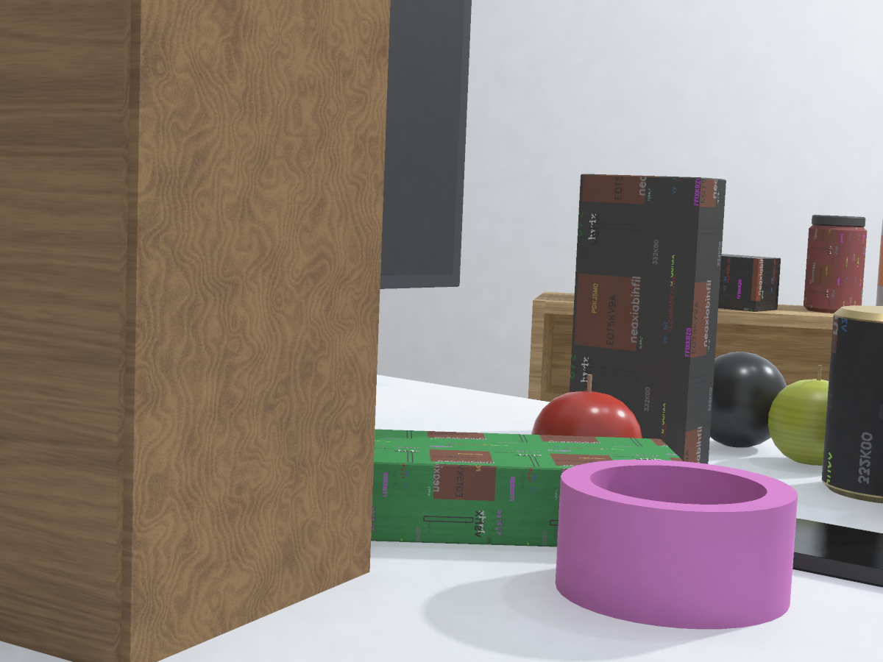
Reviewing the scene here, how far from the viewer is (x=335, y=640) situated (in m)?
0.501

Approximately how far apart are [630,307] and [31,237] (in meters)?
0.442

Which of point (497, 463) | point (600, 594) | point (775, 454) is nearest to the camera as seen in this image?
point (600, 594)

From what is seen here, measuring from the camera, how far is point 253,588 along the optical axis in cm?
51.7

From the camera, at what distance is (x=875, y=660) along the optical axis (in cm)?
50.3

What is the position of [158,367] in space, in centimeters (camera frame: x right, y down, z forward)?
(-9.8, 1.3, 45.8)

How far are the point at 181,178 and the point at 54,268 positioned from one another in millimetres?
54

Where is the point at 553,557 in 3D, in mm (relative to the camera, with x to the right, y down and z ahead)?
(53, 107, 628)

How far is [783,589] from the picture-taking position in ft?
1.807

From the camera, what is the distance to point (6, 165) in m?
0.466

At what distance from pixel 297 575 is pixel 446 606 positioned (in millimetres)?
62

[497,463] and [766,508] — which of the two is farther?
[497,463]

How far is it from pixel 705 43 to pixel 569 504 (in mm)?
2805

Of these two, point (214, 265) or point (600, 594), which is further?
point (600, 594)

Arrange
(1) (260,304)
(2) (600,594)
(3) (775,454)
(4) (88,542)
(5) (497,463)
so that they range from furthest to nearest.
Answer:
(3) (775,454) > (5) (497,463) > (2) (600,594) > (1) (260,304) > (4) (88,542)

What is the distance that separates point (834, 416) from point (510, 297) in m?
2.555

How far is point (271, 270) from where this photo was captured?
1.670ft

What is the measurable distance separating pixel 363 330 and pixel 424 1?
0.563 metres

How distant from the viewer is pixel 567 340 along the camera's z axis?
6.941 ft

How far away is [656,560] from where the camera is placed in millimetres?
531

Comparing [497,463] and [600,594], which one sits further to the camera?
[497,463]

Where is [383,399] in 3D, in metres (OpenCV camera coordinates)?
(-0.047, 0.055, 1.074)

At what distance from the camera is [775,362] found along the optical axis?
81.27 inches
